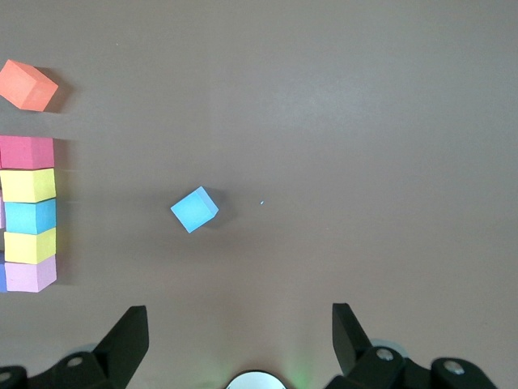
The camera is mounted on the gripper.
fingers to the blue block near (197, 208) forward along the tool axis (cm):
42.4
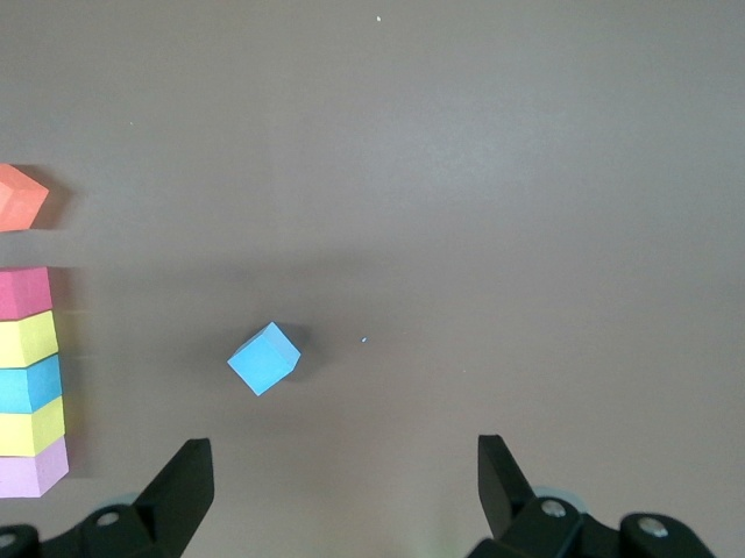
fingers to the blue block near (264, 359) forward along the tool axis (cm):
39.4
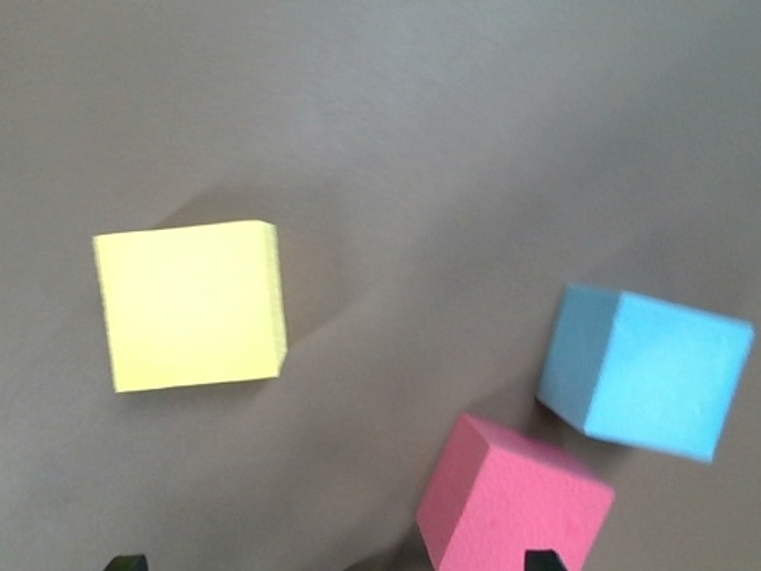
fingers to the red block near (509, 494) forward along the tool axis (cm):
9.7
